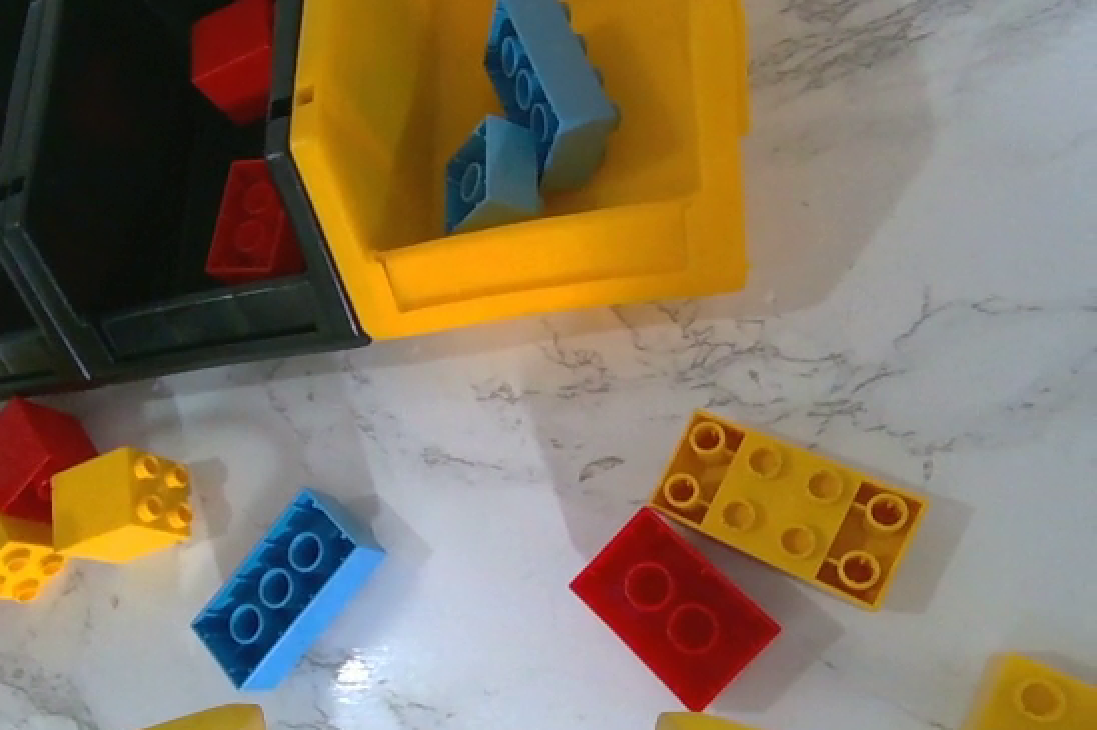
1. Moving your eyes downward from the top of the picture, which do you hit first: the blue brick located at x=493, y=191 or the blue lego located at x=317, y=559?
the blue brick
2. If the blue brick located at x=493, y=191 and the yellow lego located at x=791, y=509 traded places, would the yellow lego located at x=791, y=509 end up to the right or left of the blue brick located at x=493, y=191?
left
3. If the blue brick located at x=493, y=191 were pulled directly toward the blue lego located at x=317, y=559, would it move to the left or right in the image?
left
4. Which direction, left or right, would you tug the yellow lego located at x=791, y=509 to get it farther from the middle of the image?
right
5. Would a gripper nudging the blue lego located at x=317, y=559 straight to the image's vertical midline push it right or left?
right
